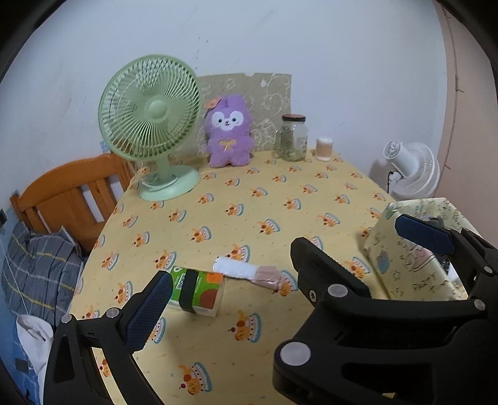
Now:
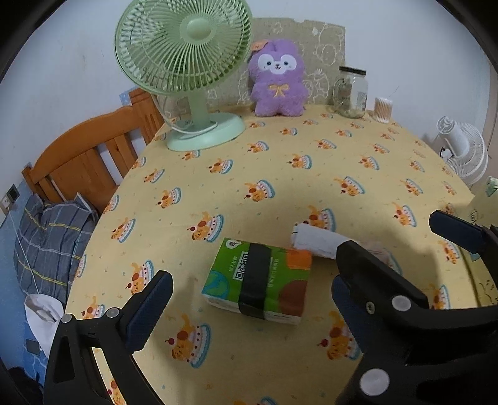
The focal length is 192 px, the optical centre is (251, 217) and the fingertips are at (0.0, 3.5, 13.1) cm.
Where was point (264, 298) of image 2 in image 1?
[192, 298]
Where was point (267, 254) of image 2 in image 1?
[196, 275]
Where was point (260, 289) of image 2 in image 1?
[189, 294]
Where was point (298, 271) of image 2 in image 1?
[213, 284]
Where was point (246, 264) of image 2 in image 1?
[184, 280]
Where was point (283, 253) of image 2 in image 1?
[205, 274]
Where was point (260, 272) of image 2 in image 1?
[190, 284]
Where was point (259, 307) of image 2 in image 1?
[190, 304]
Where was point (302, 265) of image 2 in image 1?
[216, 281]
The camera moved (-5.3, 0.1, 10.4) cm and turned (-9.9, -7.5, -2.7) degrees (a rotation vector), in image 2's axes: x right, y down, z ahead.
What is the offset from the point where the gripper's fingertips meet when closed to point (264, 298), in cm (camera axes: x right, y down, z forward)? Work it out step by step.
Match in image 1: (192, 298)
Lens distortion: too large to triangulate
Depth by eye ≈ 12.0 cm
Right of the camera ≈ 0.9 cm
Down from the camera ≈ 5.4 cm
From the fingertips = (right, down, depth) - fingertips = (0.9, 5.4, 12.0) - (0.0, 3.5, 13.1) = (0.9, 1.9, -1.1) cm
Would closing now pinch that exact spot? maybe
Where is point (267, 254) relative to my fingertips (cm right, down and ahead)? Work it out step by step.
Match in image 1: (196, 275)
Lens distortion: too large to triangulate
Depth by eye ≈ 14.2 cm
Right of the camera = (x - centre x) · depth / focal length = (267 - 251) · 14.2 / 192 = 1.2 cm
Down from the camera = (y - centre y) · depth / focal length = (254 - 217) · 14.2 / 192 = 2.7 cm
From the fingertips = (right, down, depth) - fingertips = (1.2, 2.7, 14.2) - (0.0, 3.5, 13.1) = (1.2, -0.8, 1.1) cm
Would closing now pinch that exact spot? maybe
